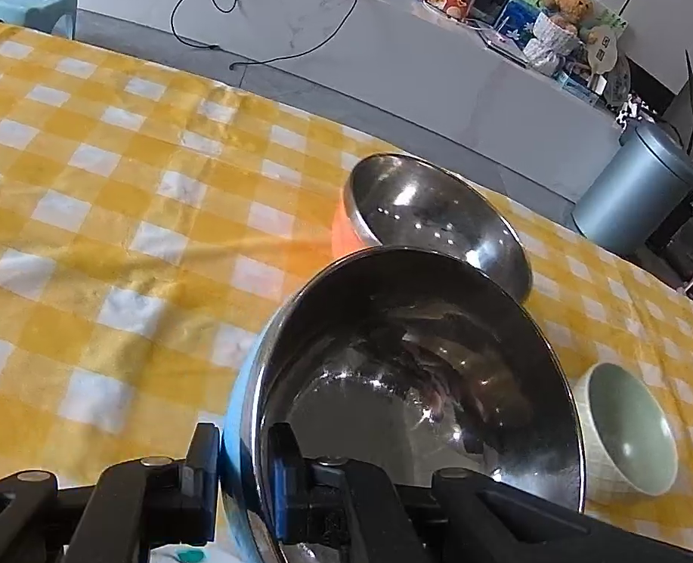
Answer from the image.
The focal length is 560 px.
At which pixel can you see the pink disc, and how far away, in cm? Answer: This image doesn't seem to have a pink disc in it.
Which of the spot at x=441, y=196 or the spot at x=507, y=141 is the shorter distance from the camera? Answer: the spot at x=441, y=196
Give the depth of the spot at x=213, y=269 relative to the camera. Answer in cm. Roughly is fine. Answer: about 33 centimetres
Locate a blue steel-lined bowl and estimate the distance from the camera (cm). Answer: x=414, y=397, 21 centimetres
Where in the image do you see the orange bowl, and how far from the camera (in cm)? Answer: x=429, y=215, 37 centimetres
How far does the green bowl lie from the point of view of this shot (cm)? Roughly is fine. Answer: about 37 centimetres
